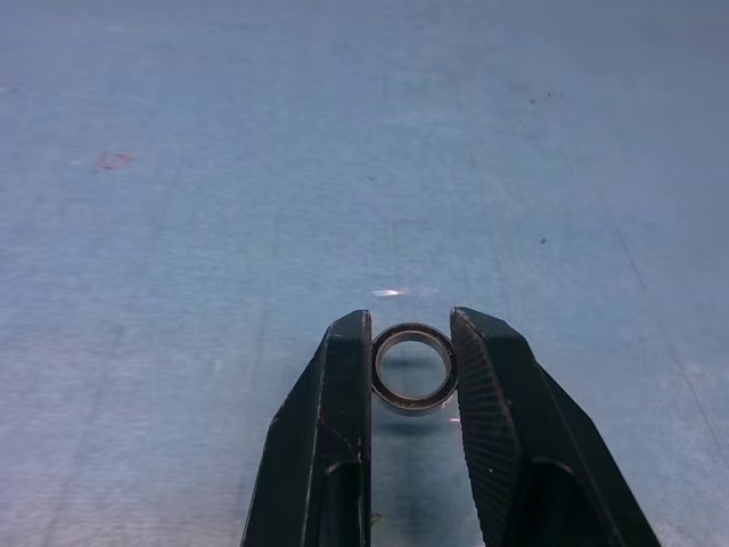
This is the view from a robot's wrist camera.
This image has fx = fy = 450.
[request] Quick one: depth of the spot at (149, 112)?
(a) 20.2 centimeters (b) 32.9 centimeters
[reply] a
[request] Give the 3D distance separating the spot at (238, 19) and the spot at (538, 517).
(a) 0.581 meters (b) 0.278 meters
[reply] b
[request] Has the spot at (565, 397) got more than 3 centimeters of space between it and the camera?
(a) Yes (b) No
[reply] a
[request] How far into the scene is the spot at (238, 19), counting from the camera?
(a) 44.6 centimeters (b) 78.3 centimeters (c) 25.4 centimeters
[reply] c
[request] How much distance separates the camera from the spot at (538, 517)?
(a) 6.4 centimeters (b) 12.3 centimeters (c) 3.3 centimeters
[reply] a
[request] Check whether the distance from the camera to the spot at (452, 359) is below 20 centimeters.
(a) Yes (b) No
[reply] a
